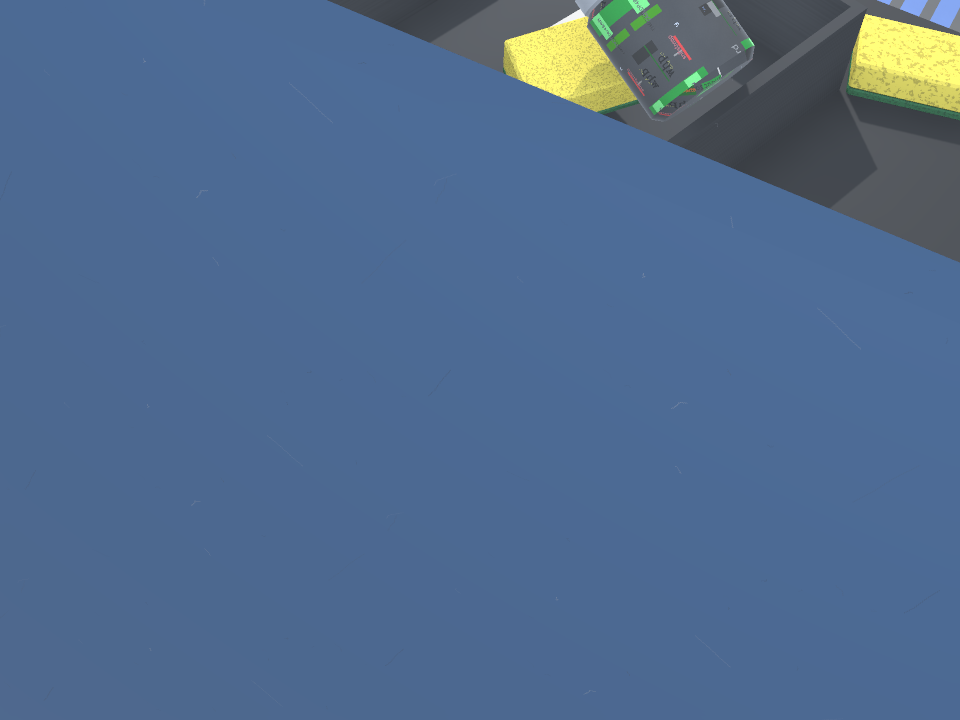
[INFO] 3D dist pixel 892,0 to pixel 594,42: 1.49 m
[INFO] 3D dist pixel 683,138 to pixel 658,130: 0.11 m
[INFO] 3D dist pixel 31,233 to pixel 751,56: 0.74 m
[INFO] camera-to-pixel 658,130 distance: 1.36 m
